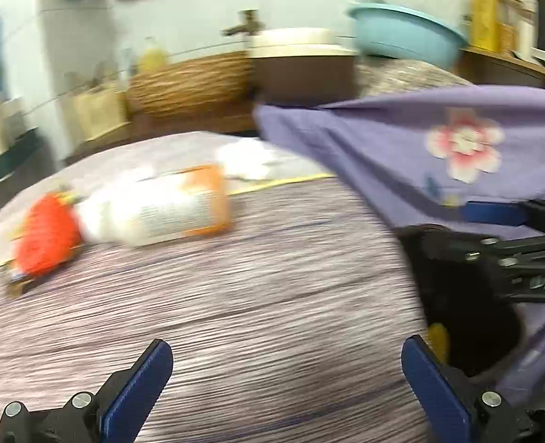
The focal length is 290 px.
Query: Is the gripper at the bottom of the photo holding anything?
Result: No, its fingers are open with nothing between them.
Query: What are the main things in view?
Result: Table, bottle-like container, red item, basket, basin, brown pot, purple cloth, gripper fingers
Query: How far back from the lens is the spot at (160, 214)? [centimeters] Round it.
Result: 23 cm
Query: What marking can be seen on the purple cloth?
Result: A pink and white flower
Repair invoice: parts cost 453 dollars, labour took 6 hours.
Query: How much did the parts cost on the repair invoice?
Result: 453 dollars
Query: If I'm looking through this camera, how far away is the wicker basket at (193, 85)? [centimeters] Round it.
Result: 60 cm
